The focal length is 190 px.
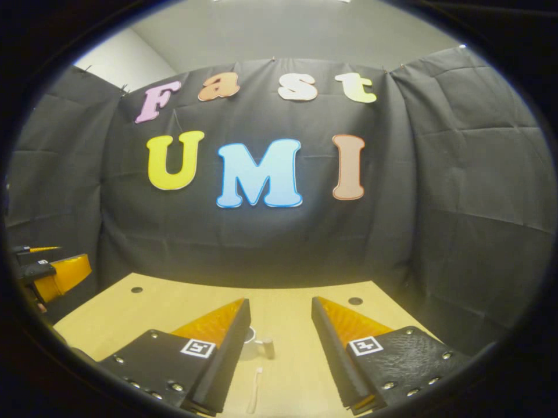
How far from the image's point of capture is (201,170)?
735mm

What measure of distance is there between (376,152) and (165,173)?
93.3cm

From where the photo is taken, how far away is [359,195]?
2.419ft

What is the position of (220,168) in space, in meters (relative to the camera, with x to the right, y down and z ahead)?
(-0.232, -0.189, 0.735)

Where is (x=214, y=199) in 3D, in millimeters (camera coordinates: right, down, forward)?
(-259, -48, 741)

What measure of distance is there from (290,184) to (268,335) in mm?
598

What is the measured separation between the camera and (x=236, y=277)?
756 millimetres

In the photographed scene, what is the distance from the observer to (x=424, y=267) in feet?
2.034

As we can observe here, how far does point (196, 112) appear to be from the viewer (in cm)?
72.6

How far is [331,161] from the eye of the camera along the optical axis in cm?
73.3

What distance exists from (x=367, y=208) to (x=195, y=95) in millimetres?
1007

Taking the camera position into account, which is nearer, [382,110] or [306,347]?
[306,347]

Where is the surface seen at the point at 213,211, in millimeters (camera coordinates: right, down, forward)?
(-265, 5, 743)

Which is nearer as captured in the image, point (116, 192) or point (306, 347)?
point (306, 347)

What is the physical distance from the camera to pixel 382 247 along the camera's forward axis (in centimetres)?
74.6

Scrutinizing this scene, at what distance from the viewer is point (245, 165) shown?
0.726 metres

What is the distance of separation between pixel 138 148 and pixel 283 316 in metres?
1.065

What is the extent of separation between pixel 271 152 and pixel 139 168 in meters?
0.643

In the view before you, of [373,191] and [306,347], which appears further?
[373,191]

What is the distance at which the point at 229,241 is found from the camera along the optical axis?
2.454ft

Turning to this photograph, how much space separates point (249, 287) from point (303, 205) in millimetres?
453
